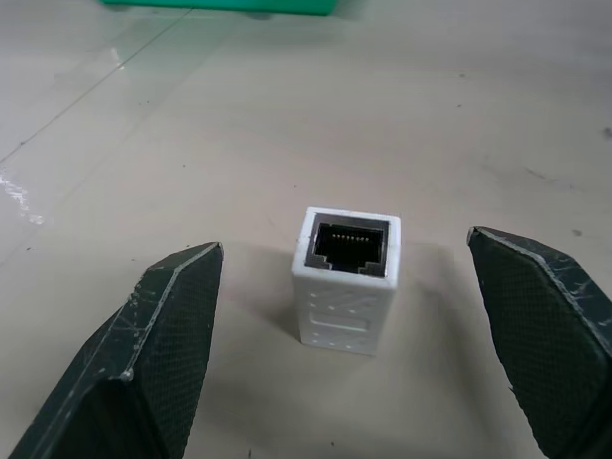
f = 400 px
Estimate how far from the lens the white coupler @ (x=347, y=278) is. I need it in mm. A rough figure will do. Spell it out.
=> Seventy-eight millimetres
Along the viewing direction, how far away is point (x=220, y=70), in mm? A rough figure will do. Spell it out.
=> One hundred eighty-five millimetres
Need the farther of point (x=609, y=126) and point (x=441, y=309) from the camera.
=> Point (x=609, y=126)
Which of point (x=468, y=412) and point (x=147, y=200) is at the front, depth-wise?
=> Point (x=468, y=412)
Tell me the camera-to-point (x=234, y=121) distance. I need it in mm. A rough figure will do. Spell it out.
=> One hundred fifty-nine millimetres
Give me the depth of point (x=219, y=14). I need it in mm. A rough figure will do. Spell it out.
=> Two hundred twenty-three millimetres
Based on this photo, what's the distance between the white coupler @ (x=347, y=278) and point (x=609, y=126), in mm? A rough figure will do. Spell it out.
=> One hundred thirty-one millimetres
